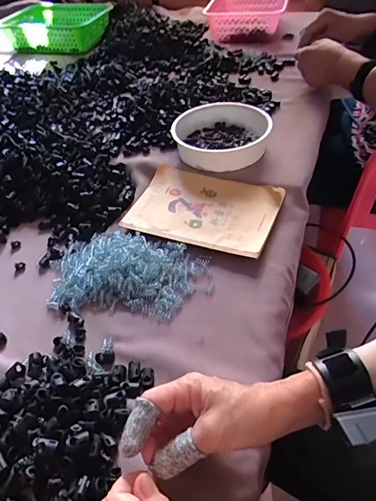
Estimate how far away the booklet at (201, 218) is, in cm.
56.7
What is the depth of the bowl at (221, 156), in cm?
66.8
